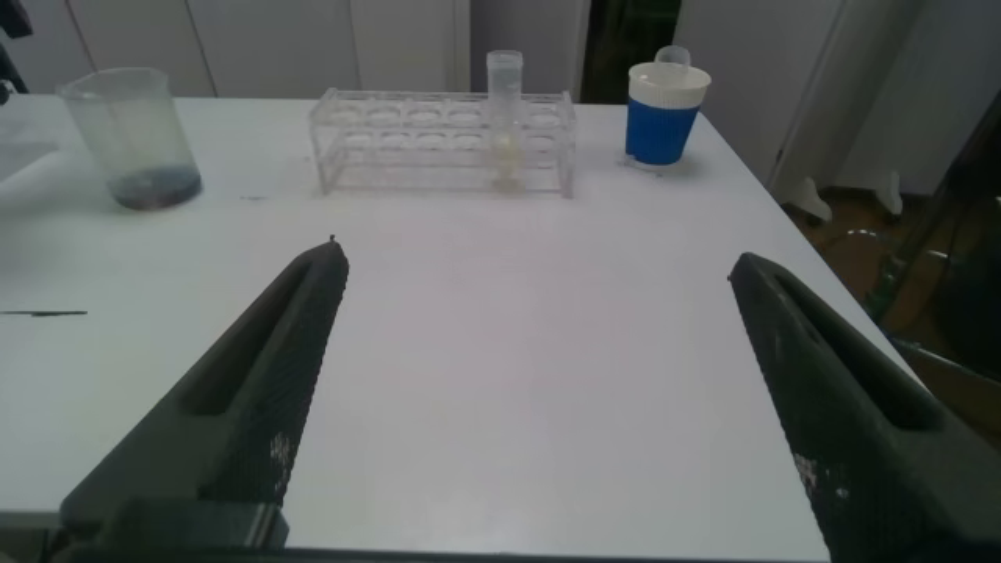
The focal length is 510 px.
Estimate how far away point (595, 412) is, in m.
0.30
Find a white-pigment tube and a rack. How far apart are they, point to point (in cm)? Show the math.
White-pigment tube: pixel (504, 118), depth ≈ 46.4 cm
Rack: pixel (438, 141), depth ≈ 48.2 cm
Difference across the image ≈ 6.4 cm
Depth difference = 48.2 − 46.4 = 1.8 cm
Total distance = √(difference across the image² + depth difference²) = √(6.4² + 1.8²) = 6.6 cm
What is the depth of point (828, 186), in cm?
187.3
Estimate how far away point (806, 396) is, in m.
0.09
